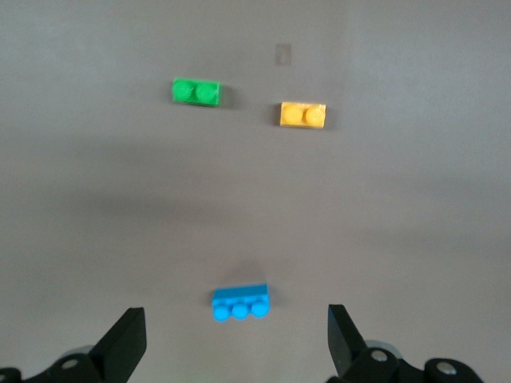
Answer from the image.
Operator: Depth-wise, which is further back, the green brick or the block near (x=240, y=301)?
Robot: the block
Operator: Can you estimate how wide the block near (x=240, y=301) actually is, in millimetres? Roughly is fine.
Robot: 57mm
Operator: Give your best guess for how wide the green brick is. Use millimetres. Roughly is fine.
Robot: 33mm
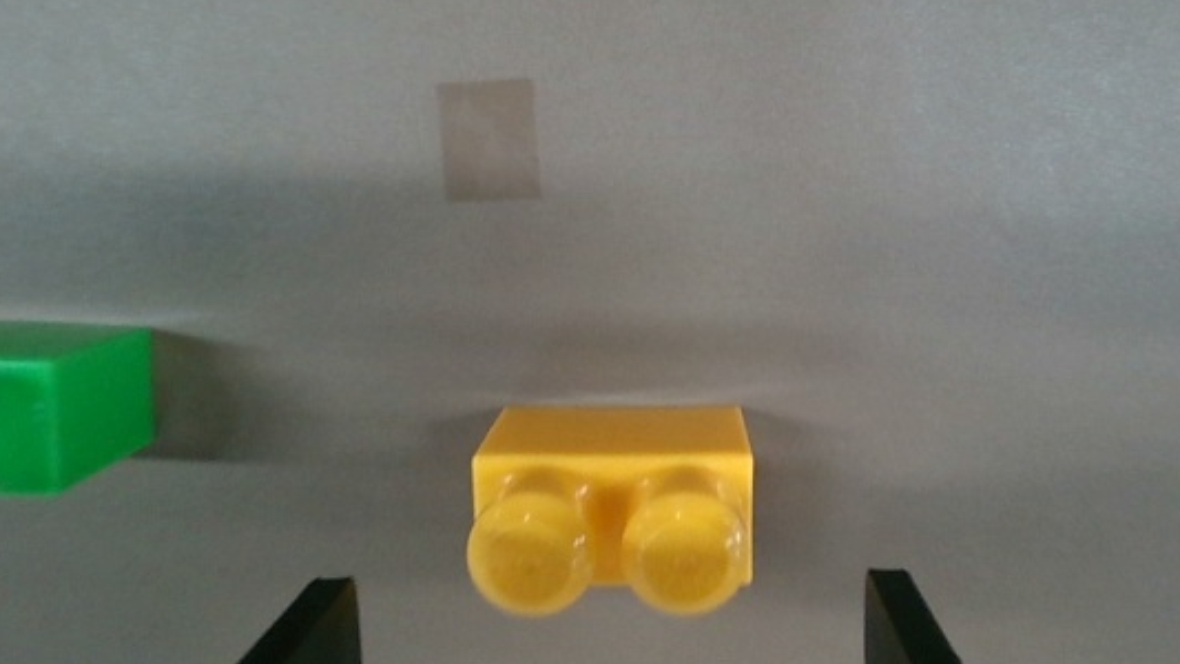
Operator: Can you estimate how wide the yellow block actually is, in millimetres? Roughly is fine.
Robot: 58mm
